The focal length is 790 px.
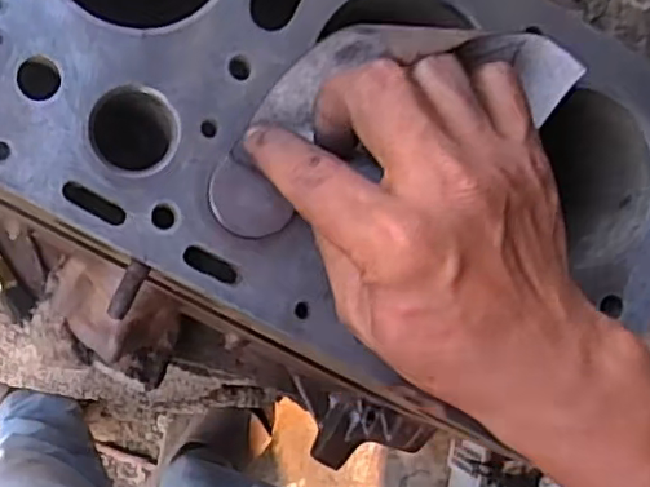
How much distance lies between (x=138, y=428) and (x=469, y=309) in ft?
3.707

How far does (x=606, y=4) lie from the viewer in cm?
90.1

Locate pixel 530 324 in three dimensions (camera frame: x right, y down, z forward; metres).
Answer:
(0.070, 0.030, 0.289)

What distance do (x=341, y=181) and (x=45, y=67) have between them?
0.132 meters

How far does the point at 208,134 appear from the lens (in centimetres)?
33.1

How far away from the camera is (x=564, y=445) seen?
293mm

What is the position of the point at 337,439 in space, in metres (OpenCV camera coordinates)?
(0.011, 0.181, 0.718)

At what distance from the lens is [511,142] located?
11.70 inches

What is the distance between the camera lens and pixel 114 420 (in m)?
1.287

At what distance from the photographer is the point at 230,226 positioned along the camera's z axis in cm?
32.9

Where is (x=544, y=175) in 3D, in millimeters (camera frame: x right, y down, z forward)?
(76, -23, 302)

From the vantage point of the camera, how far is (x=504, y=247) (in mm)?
282

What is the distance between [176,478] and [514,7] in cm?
96.3

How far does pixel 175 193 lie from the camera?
32.4cm

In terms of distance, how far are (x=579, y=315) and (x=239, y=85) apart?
0.160 metres

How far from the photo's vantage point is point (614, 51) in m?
0.382
